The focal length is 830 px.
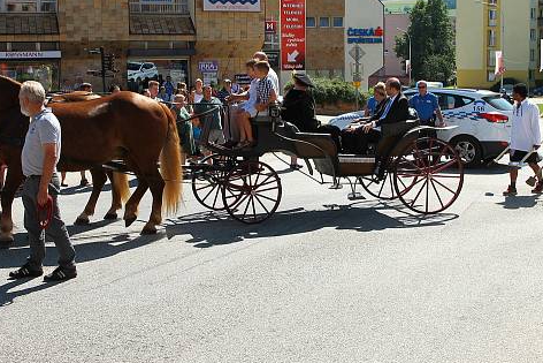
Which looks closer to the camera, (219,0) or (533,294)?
(533,294)

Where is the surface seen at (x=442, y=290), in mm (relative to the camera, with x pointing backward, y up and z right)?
(-7878, -1043, 1631)

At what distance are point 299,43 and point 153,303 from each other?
32.9 meters

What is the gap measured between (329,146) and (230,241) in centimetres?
223

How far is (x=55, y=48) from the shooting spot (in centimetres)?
3811

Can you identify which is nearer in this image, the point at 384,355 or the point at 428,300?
the point at 384,355

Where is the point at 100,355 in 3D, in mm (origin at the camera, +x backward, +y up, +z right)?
(-6233, -1267, -1245)

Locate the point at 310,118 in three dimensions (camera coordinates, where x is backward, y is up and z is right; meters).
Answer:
(-11.82, 0.91, 0.55)

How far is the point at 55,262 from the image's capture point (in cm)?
935

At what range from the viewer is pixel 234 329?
22.4ft

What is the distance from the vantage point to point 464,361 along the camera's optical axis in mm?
6006

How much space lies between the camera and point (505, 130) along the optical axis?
17.7 metres

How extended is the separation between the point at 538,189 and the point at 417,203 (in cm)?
234

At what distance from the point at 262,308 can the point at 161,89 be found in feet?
62.9

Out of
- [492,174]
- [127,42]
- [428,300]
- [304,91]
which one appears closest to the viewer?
[428,300]

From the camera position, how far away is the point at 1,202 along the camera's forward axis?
9929 mm

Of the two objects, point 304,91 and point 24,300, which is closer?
point 24,300

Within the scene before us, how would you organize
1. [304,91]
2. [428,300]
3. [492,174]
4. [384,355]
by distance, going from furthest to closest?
[492,174]
[304,91]
[428,300]
[384,355]

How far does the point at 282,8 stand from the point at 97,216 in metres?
27.5

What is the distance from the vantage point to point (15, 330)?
685cm

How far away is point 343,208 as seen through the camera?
12.8 meters

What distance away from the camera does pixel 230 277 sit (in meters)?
8.50

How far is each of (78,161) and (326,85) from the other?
33.6 metres
